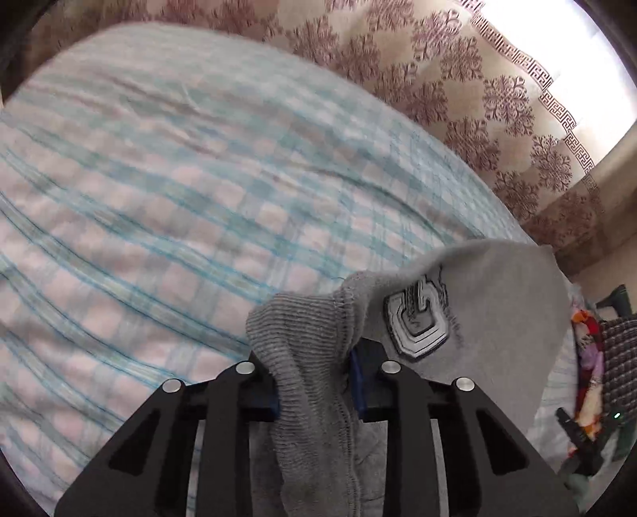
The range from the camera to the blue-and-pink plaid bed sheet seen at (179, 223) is 12.8 cm.
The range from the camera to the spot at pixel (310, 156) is 19.8 cm.
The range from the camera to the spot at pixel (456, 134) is 49.2 cm.
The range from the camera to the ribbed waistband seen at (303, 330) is 8.6 cm.
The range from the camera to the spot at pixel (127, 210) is 11.3 cm.
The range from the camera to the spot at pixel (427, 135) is 31.1 cm.
